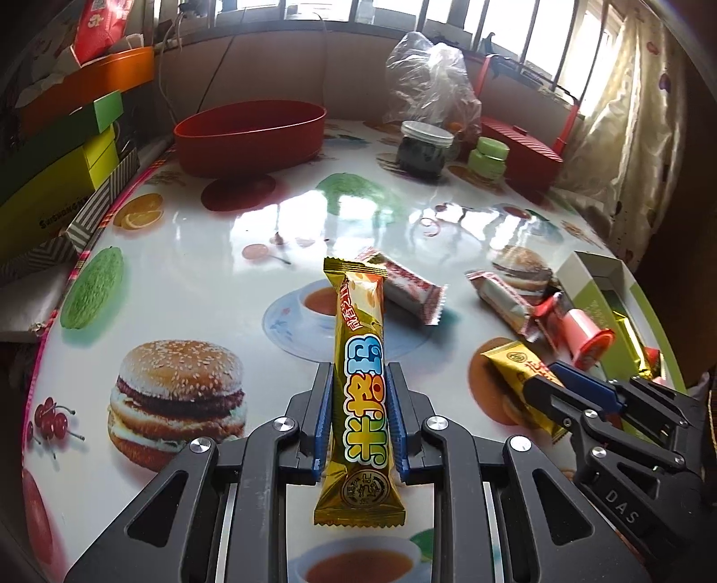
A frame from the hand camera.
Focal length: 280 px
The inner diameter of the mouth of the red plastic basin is 20.3 centimetres.
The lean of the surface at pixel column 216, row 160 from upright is 1°.
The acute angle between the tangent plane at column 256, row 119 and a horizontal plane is 76°.
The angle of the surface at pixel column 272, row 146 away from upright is 2°.
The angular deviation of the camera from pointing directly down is 41°.
